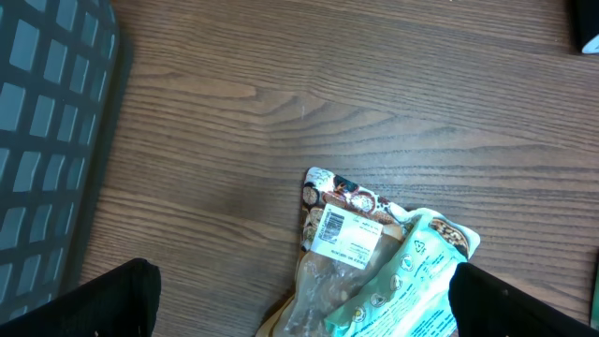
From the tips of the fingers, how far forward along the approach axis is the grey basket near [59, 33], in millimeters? 136 millimeters
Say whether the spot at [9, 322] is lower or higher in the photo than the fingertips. lower
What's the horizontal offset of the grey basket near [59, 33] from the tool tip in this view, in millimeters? 152 millimeters to the left
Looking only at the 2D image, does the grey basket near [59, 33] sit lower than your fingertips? no
